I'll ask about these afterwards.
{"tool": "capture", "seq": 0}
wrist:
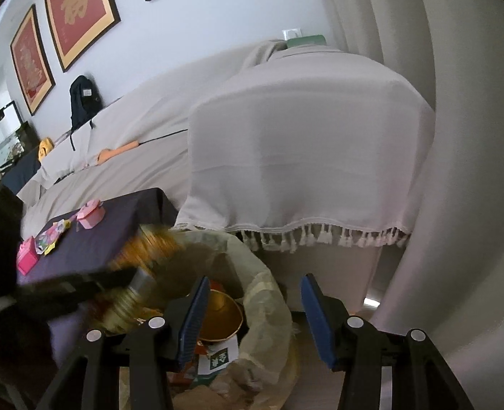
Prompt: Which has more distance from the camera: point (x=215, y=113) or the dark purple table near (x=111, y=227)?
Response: dark purple table near (x=111, y=227)

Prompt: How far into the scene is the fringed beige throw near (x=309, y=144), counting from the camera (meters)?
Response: 0.243

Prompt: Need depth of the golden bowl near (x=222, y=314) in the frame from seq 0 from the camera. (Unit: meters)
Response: 0.245

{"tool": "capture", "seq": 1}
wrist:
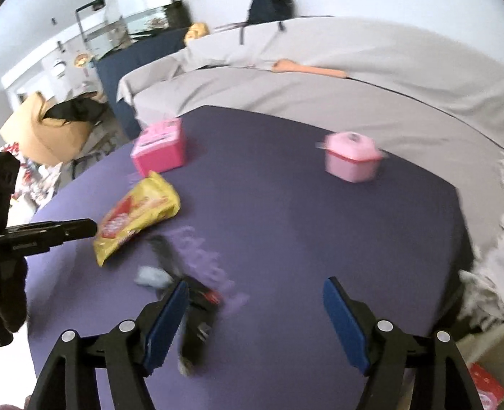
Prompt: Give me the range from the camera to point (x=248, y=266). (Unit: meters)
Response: 0.178

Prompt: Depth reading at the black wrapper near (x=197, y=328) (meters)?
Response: 0.141

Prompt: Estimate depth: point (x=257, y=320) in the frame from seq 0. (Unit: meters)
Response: 0.164

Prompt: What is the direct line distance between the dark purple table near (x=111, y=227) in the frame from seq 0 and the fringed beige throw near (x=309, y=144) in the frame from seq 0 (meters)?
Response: 0.365

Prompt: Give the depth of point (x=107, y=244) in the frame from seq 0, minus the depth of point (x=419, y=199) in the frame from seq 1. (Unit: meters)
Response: 0.110

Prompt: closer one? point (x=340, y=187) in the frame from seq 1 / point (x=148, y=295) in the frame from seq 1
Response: point (x=148, y=295) in the frame from seq 1

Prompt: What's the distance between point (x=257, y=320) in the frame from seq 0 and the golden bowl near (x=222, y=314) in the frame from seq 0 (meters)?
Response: 0.099

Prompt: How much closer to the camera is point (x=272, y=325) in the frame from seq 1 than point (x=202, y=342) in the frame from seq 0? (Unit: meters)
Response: 0.078

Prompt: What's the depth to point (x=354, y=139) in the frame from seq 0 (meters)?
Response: 0.221

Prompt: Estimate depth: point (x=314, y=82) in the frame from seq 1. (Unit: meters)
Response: 0.659

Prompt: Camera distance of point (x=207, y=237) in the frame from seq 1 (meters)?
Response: 0.208

